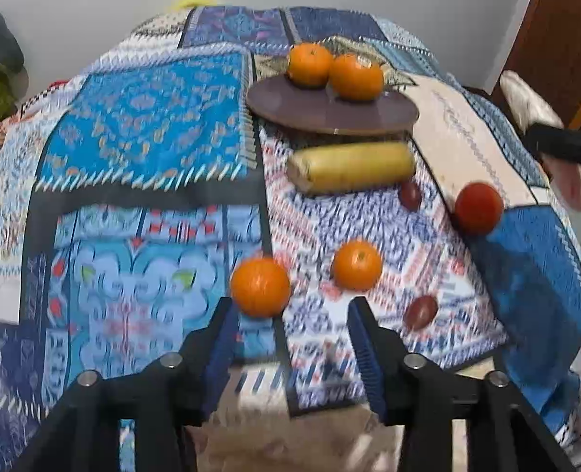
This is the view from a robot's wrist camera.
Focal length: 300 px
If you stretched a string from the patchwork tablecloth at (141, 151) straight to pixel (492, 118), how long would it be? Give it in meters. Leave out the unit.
0.490

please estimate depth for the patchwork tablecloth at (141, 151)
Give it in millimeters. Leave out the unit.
242

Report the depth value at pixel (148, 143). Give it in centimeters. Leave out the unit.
24.9

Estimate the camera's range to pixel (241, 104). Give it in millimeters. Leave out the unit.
294

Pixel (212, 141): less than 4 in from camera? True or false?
False.

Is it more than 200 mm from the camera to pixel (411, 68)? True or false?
True.

